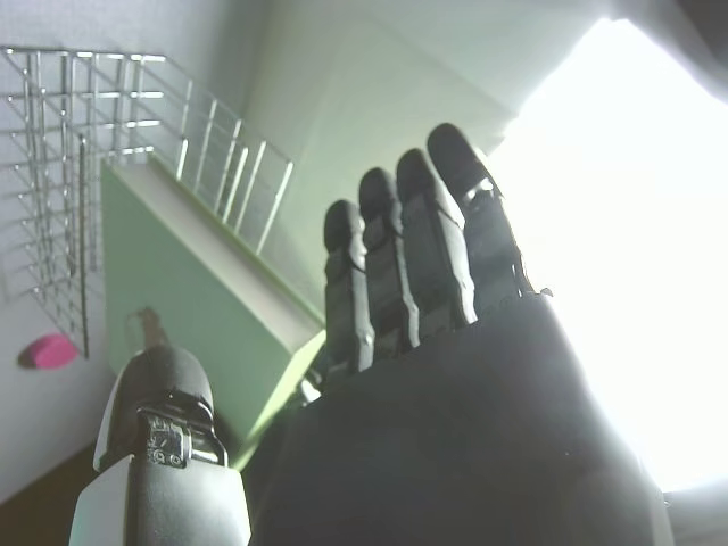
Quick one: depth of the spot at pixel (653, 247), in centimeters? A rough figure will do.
The spot at pixel (653, 247) sits about 36 cm away.

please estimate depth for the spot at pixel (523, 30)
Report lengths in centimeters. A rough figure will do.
Close to 31 cm.

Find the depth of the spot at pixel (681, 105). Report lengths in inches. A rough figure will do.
Estimated at 12 in.

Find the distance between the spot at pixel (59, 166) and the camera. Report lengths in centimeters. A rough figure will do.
About 28 cm from the camera.

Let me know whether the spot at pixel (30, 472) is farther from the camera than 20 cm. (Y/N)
Y

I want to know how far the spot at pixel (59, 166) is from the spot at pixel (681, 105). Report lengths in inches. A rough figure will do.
Somewhere around 20 in.

